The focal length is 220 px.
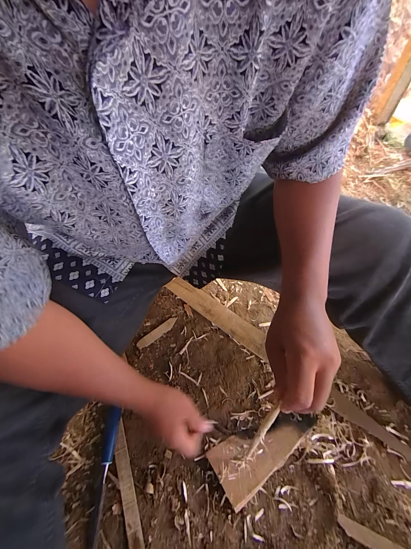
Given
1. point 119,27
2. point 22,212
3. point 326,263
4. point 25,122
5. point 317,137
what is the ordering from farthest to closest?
point 326,263
point 317,137
point 22,212
point 25,122
point 119,27

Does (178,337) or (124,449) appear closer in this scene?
(124,449)

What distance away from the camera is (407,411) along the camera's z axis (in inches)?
18.92

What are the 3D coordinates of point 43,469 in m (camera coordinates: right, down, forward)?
(-0.199, 0.238, 0.273)

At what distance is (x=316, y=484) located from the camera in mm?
397

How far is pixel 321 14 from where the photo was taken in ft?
0.53

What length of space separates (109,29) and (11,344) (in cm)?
26.2

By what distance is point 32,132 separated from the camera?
156 mm

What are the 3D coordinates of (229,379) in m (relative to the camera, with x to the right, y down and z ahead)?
(0.053, 0.226, 0.483)

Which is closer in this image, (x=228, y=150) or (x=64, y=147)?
(x=64, y=147)

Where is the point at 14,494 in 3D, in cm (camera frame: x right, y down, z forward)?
(-20.8, 24.0, 24.4)

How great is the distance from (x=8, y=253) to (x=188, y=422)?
33.8 cm

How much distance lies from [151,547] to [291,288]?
0.44 meters

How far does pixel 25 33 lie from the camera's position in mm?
122

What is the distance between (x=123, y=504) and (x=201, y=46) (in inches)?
23.38

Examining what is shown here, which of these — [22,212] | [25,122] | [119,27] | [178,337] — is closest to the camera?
[119,27]

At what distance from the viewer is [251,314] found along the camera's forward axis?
591mm

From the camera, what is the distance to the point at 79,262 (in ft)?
1.07

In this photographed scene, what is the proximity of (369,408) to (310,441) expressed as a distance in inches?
6.34

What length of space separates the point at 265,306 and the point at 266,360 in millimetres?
144

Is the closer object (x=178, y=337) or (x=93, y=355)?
(x=93, y=355)

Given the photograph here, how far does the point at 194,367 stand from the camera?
496 millimetres

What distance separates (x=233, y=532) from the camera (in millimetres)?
354
